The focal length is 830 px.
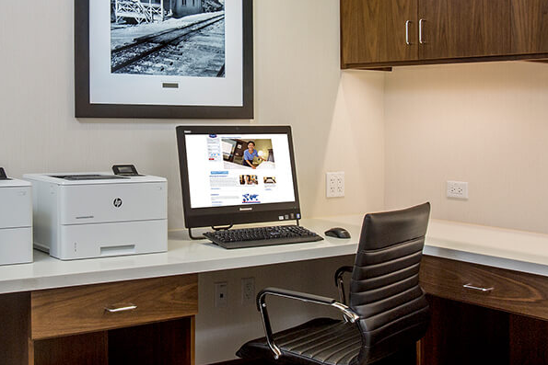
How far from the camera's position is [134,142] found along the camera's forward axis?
3230mm

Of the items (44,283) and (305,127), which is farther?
(305,127)

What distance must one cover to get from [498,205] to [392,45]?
31.9 inches

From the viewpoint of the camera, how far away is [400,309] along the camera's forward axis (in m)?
2.78

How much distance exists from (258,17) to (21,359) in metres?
1.81

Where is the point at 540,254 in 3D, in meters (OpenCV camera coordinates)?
(0.90, 0.24, 2.99)

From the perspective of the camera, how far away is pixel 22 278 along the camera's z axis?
232 centimetres

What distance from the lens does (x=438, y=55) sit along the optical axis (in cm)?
348

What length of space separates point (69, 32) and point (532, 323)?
211 cm

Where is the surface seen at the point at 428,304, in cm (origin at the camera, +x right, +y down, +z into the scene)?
(54, 42, 306)

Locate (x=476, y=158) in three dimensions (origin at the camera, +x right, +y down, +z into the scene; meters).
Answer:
(0.87, -0.11, 3.72)

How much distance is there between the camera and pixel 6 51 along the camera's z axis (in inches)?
112

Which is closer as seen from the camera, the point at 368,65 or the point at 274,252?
the point at 274,252

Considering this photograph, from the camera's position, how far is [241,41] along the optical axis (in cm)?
351

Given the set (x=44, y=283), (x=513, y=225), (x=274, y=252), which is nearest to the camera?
(x=44, y=283)

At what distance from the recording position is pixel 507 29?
127 inches

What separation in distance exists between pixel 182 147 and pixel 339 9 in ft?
4.02

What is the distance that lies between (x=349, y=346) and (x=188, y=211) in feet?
2.46

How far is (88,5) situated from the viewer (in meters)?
3.03

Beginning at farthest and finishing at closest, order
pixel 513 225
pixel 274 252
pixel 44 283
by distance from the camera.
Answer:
pixel 513 225, pixel 274 252, pixel 44 283

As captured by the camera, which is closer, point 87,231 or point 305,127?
point 87,231

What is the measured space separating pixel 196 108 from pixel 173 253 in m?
0.77

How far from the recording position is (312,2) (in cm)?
379
